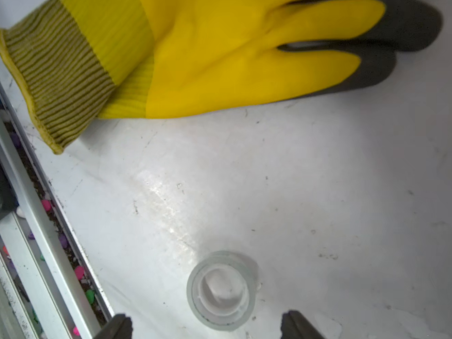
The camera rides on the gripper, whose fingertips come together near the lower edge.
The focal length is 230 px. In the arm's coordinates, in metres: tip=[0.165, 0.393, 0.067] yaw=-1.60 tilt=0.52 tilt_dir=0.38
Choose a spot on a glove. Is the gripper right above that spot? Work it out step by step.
Glove: pixel (200, 56)
Where the gripper would land: (224, 279)
Offset right in the picture: about -0.012 m
Offset up in the picture: about 0.124 m
Picture right, in the arm's axes = (cos(yaw), sin(yaw)) = (cos(-1.60), sin(-1.60)) = (-0.029, -1.000)
Picture up, in the arm's axes = (-sin(yaw), cos(yaw)) = (1.000, -0.029)
Move = offset right * picture right + offset up * picture up = -0.012 * (-0.029, -1.000) + 0.124 * (1.000, -0.029) = (0.124, 0.008) m
New position = tip + move = (0.165, 0.393) + (0.124, 0.008) = (0.289, 0.401) m
Distance to move = sqrt(0.124^2 + 0.008^2) = 0.124 m
Lined up (within 0.02 m)? 0.124 >= 0.02, so no
